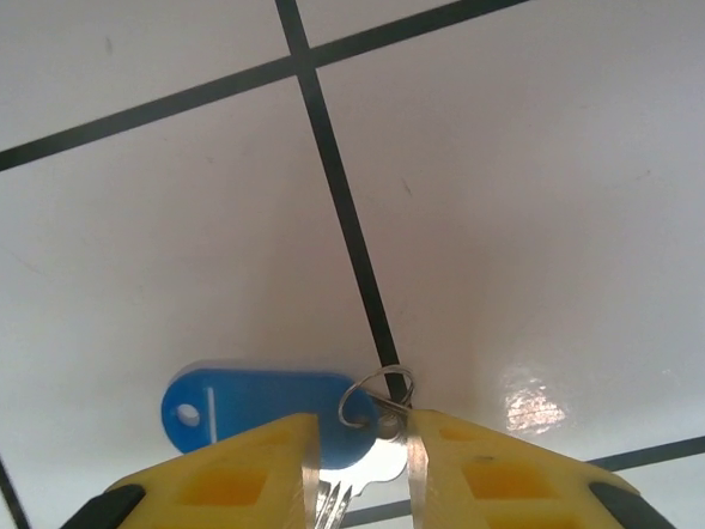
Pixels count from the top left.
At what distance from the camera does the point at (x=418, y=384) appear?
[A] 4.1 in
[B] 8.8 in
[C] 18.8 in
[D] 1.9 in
A
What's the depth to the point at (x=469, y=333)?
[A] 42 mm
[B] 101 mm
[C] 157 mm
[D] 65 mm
B
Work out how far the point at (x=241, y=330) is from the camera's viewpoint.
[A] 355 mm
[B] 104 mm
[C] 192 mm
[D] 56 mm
B
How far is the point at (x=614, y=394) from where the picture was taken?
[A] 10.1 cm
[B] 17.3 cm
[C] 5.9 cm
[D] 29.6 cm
A
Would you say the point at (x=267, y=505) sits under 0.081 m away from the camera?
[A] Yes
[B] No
A
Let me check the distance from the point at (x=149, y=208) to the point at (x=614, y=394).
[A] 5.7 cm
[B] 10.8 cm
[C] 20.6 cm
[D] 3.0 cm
B
